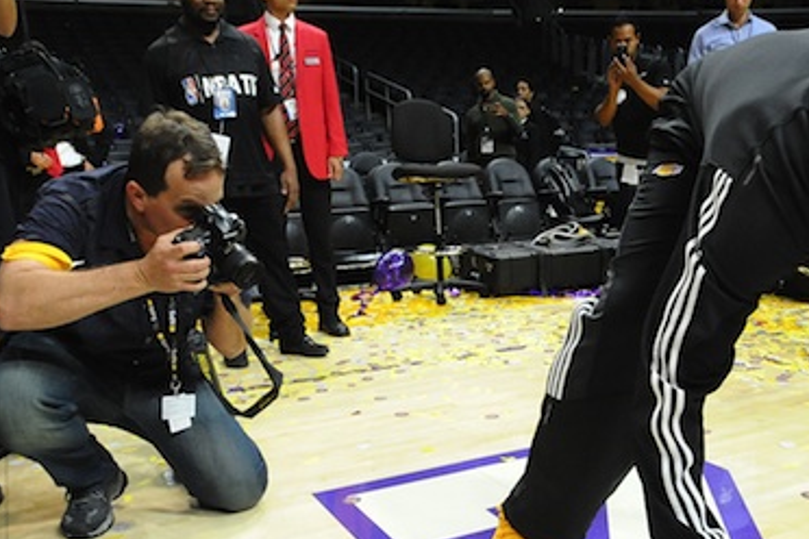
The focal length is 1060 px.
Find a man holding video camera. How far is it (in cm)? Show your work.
Position in the image: (127, 324)
Edge pixels: (101, 533), (148, 116)
Size in the image = sqrt((148 - 101)^2 + (533 - 116)^2) = 420 px
Actual size ≈ 104.3 cm
Depth = focal length * actual size / size in the image = 1060 * 104.3 / 420 = 263.2 cm
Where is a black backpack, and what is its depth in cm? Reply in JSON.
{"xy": [42, 94], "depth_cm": 305.7}
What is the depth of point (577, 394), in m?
2.256
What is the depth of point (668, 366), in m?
1.727
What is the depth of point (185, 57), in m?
4.083
